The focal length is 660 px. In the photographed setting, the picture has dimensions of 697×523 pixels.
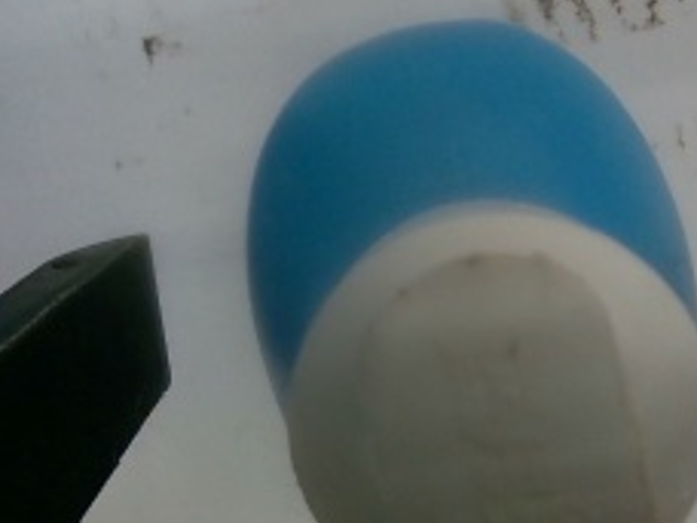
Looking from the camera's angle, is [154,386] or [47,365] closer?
[47,365]

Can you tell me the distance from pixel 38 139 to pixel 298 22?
0.100 metres

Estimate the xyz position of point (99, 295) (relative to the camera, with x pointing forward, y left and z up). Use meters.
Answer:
(0.085, 0.030, -0.004)

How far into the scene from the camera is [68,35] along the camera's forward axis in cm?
23.4

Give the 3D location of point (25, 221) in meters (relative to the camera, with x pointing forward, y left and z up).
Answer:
(0.249, 0.114, 0.015)

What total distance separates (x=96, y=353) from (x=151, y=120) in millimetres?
168

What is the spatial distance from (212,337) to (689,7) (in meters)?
0.204

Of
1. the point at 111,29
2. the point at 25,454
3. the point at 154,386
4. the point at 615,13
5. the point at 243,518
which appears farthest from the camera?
the point at 243,518

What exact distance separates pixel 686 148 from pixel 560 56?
5.5 cm

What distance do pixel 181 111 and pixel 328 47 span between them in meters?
0.056

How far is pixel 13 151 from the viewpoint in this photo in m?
0.245

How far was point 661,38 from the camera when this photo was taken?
211mm

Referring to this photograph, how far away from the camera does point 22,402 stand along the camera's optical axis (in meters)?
0.072

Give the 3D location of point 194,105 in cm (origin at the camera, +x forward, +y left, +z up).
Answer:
(23.4, 5.3, 5.4)

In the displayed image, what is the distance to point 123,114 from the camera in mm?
238

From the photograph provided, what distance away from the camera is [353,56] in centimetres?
22.0

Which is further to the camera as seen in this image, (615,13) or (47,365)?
(615,13)

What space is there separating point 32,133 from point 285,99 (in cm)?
9.1

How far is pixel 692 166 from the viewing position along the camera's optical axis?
218mm

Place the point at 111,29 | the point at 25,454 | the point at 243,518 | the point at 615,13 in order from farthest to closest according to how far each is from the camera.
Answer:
the point at 243,518 → the point at 111,29 → the point at 615,13 → the point at 25,454

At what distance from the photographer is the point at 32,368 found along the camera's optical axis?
0.242 ft

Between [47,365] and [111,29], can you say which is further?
[111,29]

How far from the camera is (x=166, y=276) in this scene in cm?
24.8
